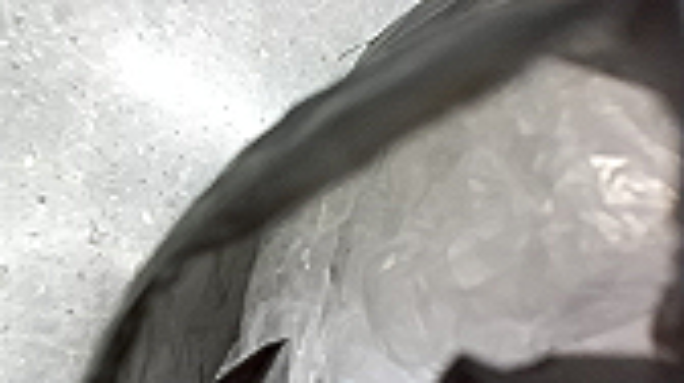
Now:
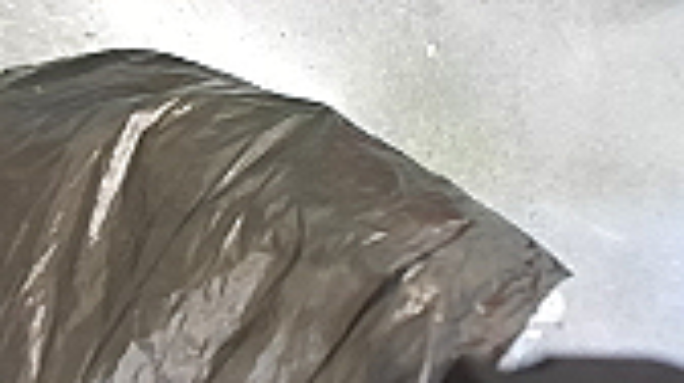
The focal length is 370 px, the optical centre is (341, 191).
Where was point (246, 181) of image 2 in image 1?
out of view
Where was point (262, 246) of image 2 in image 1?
out of view
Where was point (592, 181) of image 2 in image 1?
out of view
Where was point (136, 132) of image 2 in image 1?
out of view
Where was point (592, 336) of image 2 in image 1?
out of view
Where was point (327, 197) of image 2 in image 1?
out of view
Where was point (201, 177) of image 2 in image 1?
out of view
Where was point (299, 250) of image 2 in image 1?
out of view
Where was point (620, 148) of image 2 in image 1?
out of view
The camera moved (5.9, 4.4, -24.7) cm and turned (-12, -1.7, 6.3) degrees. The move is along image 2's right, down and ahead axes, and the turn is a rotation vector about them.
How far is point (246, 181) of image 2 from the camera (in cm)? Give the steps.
Same point in image 1: out of view, so can't triangulate
Depth ≈ 13.1 cm
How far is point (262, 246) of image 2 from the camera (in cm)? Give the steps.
Same point in image 1: out of view, so can't triangulate
Depth ≈ 11.9 cm
